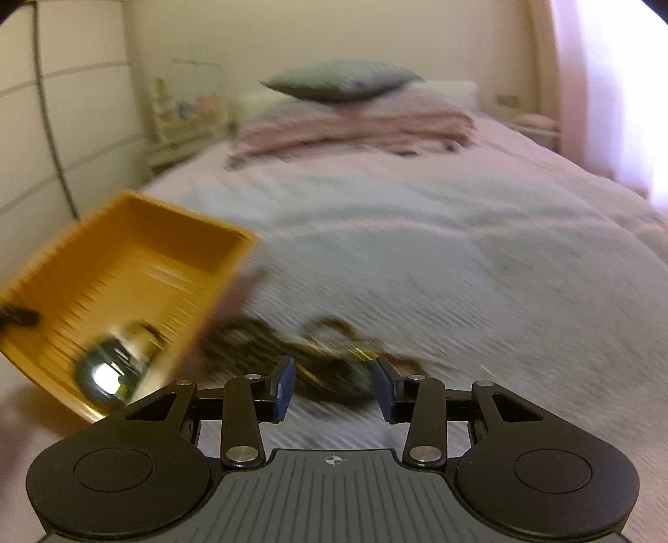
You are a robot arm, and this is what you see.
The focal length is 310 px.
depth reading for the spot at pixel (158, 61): 157.0 cm
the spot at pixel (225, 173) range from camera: 82.4 cm
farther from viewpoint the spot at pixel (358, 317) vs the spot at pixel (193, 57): the spot at pixel (193, 57)
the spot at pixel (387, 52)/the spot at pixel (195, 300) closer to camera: the spot at pixel (195, 300)
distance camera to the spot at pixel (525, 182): 51.3 cm
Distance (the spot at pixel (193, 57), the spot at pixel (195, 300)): 222.4 cm
